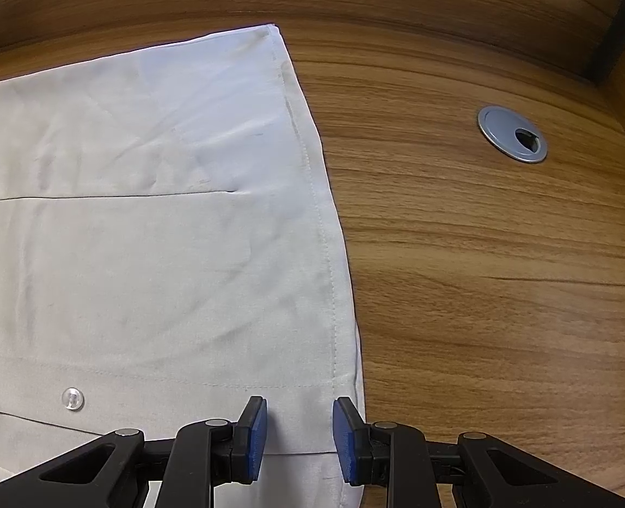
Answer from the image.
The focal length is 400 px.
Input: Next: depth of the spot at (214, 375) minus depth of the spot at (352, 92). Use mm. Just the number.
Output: -111
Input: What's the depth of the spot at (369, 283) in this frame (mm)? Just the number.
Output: 195
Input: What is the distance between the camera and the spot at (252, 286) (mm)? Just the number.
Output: 187
